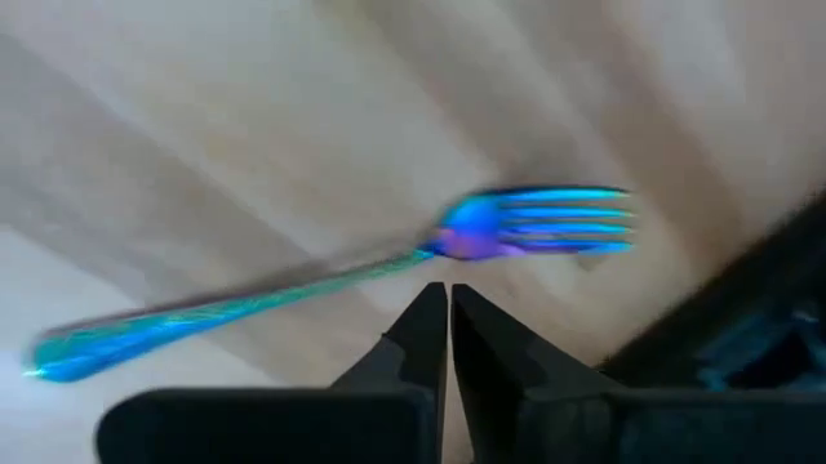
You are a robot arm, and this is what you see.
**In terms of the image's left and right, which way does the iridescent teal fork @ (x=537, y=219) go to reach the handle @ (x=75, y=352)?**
left

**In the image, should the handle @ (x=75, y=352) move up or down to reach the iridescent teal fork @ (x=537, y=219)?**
up

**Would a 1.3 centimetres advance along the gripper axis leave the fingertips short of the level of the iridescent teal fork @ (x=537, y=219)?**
yes

